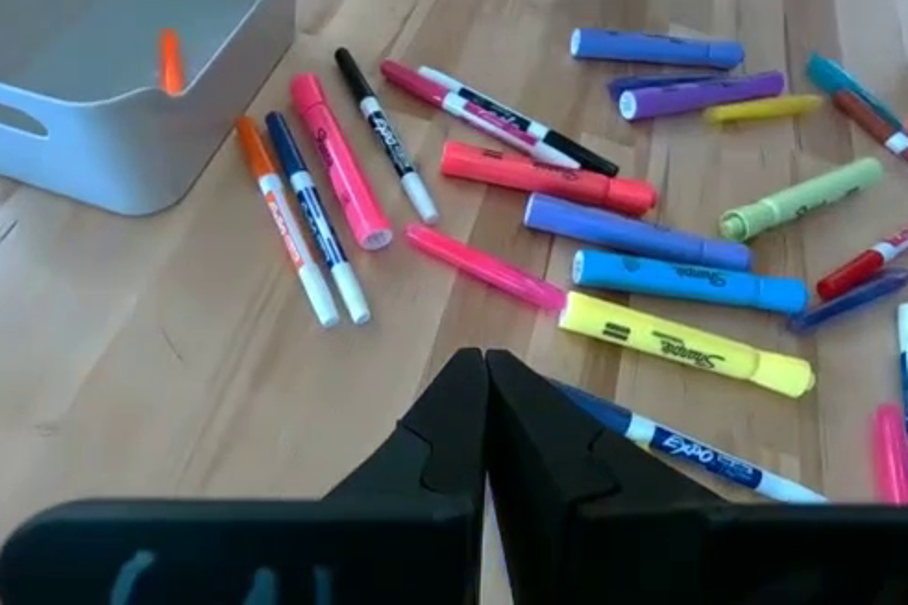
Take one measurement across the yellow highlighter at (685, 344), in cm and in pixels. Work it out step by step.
Physical size ≈ 12.0 cm
Edge pixels: (564, 308), (812, 383)
Size in the image = sqrt((812 - 564)^2 + (383 - 308)^2) = 259 px
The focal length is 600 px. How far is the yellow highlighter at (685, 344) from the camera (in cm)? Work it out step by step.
Depth = focal length * physical size / size in the image = 600 * 12.0 / 259 = 27.8 cm
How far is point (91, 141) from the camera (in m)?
0.246
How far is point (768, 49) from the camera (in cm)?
44.0
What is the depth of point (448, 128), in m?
0.358
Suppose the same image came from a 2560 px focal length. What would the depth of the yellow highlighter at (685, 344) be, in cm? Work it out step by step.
Depth = focal length * physical size / size in the image = 2560 * 12.0 / 259 = 118.6 cm
